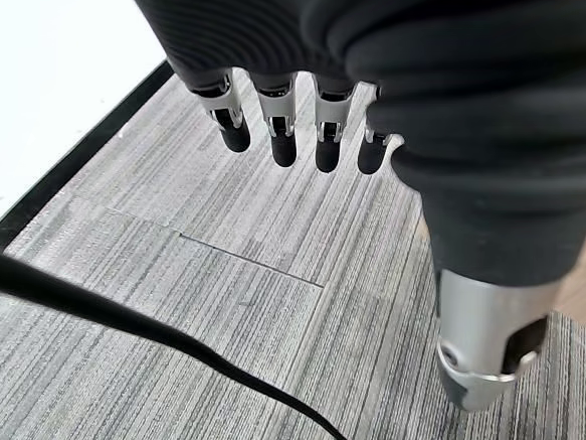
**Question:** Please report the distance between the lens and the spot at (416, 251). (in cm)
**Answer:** I'd say 55 cm.

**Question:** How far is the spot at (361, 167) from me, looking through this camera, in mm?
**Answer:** The depth is 175 mm.

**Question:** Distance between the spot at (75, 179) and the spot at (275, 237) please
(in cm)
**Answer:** Looks like 51 cm.

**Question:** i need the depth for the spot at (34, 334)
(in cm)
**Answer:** 54 cm, roughly.

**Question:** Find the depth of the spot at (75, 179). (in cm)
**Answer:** Somewhere near 75 cm.

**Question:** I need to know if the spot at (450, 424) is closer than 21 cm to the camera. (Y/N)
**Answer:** N

